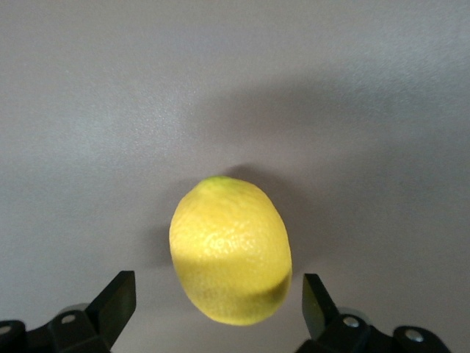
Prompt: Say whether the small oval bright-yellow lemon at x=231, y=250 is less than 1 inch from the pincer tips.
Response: no

